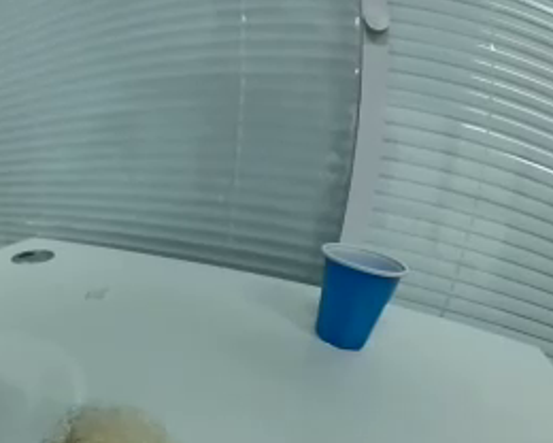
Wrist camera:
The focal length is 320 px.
Prompt: What distance separates the spot at pixel x=66, y=96 from the camera?
Response: about 474 millimetres

Prompt: Range to the spot at pixel x=243, y=137?
Response: about 467 millimetres

Prompt: Estimate how far from the lens the spot at pixel x=207, y=99 is.
Response: about 464 millimetres

Prompt: Is the spot at pixel x=156, y=420 nearer than 210 millimetres to the camera or not? (yes/no)
Response: yes

Prompt: camera to the spot at pixel x=264, y=39 distance pls
Response: about 444 millimetres

